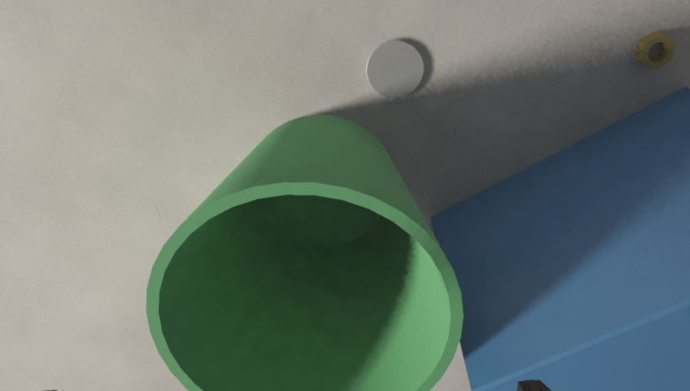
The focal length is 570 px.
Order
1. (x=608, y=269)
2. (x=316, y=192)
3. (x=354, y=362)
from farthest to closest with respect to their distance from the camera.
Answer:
(x=354, y=362) > (x=608, y=269) > (x=316, y=192)

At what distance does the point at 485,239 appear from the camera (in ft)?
0.597

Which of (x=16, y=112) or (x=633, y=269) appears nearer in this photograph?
(x=633, y=269)

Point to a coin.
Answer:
(395, 68)

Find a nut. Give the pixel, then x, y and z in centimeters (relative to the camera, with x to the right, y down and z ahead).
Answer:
(662, 54), at (10.1, -4.5, 18.2)

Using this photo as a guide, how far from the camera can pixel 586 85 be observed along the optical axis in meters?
0.190

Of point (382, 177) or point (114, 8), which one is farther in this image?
point (114, 8)

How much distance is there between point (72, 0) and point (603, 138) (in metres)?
0.177

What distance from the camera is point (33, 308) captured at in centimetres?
23.6

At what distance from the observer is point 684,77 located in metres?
0.188

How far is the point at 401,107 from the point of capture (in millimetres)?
194

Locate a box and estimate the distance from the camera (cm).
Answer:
(582, 262), 15.0 cm

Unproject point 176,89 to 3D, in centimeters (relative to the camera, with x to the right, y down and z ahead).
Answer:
(-5.7, -3.6, 19.3)

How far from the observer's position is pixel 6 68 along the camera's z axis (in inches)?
7.50

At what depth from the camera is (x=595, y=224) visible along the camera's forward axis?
159 mm

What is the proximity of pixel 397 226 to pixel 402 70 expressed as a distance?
5.1 centimetres

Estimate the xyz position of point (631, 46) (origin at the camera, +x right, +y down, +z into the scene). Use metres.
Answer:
(0.092, -0.048, 0.183)

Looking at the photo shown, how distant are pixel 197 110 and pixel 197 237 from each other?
0.200ft

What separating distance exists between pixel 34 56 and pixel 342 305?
13.1 cm

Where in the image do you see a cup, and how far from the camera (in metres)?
(307, 274), 0.202 metres

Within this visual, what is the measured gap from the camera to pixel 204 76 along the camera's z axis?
190 mm
